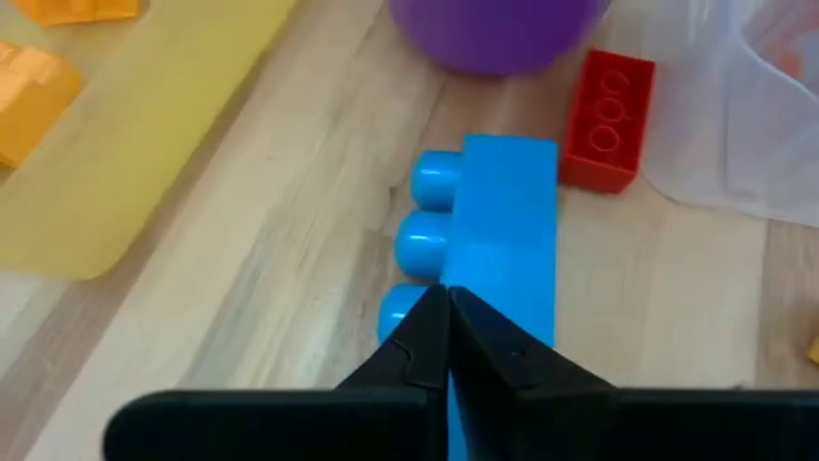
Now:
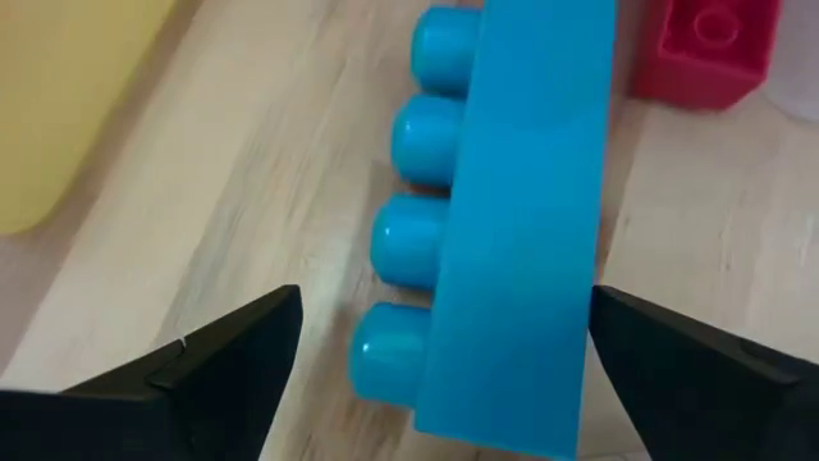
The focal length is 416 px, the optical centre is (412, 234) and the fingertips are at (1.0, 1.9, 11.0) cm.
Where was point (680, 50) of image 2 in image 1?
[581, 155]
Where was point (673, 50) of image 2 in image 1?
[578, 155]
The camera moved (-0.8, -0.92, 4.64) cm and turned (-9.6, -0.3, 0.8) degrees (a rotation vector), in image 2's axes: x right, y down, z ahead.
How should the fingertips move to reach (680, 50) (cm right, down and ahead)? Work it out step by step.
Same point in image 1: (581, 155)
Lens distortion: small
Without the rotation = (581, 155) rotated by (9.6, 0.3, -0.8) degrees = (590, 77)
Parallax in x = 590 − 680 = -90 px
Pixels from centre = 590 − 412 = 178 px
Depth = (focal length × move right − pixels from centre × move ahead) / parallax = (416 × (-0.8) − 178 × 4.64) / (-90) = (-332.8 − 825.92) / (-90) = -1158.72 / (-90) = 12.9 cm
Right of the camera = (x − centre x) × depth / focal length = (680 − 412) × 12.9 / 416 = 8.3 cm
Down from the camera = (y − centre y) × depth / focal length = (50 − 234) × 12.9 / 416 = -5.7 cm
Offset = (right, down, depth) − fingertips = (8.3, -5.7, 12.9) − (1.0, 1.9, 11.0) = (7.3, -7.6, 1.9) cm
Between the fingers? no
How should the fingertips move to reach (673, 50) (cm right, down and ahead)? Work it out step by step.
Same point in image 1: (578, 155)
Lens distortion: small
Without the rotation = (578, 155) rotated by (9.6, 0.3, -0.8) degrees = (587, 77)
Parallax in x = 587 − 673 = -86 px
Pixels from centre = 587 − 412 = 175 px
Depth = (focal length × move right − pixels from centre × move ahead) / parallax = (416 × (-0.8) − 175 × 4.64) / (-86) = (-332.8 − 812) / (-86) = -1144.8 / (-86) = 13.3 cm
Right of the camera ≈ 8.5 cm
Down from the camera ≈ -6.0 cm
Offset = (right, down, depth) − fingertips = (8.5, -6.0, 13.3) − (1.0, 1.9, 11.0) = (7.5, -7.9, 2.3) cm
Between the fingers? no
